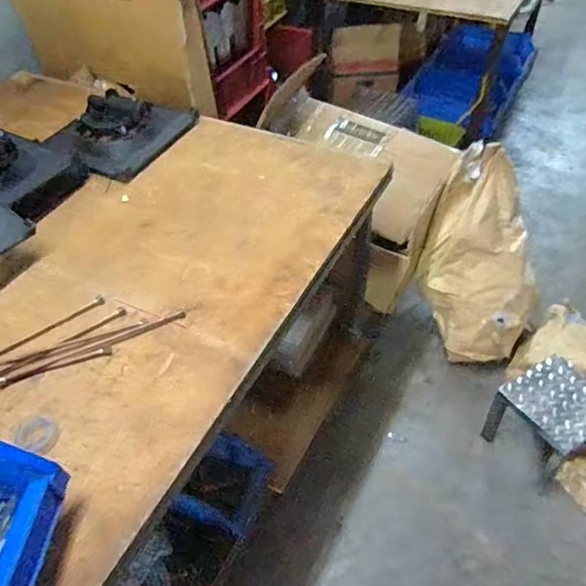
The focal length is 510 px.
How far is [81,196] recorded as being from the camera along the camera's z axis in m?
1.046

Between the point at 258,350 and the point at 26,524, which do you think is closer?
the point at 26,524

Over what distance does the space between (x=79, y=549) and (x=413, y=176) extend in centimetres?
121.3

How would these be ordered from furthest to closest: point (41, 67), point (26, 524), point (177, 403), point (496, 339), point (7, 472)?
point (496, 339) → point (41, 67) → point (177, 403) → point (7, 472) → point (26, 524)

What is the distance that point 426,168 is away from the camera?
1.430 meters

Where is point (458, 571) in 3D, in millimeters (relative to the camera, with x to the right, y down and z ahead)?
(433, 731, 1307)

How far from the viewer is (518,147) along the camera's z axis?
2401 millimetres

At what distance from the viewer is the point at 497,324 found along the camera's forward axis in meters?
1.521

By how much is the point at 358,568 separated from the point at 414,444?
377mm

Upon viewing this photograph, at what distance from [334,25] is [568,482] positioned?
72.99 inches

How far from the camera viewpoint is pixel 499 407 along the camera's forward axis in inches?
58.72

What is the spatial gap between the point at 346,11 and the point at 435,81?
1.509 ft

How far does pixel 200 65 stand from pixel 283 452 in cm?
99.1

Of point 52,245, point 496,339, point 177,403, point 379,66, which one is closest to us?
point 177,403

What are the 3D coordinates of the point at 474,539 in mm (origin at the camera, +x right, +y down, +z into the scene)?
(495, 674, 1364)

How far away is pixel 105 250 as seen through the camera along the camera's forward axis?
95.1cm

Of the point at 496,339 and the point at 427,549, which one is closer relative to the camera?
the point at 427,549

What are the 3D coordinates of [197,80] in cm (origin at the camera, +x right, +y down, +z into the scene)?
(-23.1, -51.2, 123.8)

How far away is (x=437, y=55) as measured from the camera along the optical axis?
199.7 centimetres

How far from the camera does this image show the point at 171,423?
71.7 cm

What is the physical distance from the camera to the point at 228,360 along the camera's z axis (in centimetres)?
78.0

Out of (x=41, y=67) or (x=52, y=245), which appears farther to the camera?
(x=41, y=67)

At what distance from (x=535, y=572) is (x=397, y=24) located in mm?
1922
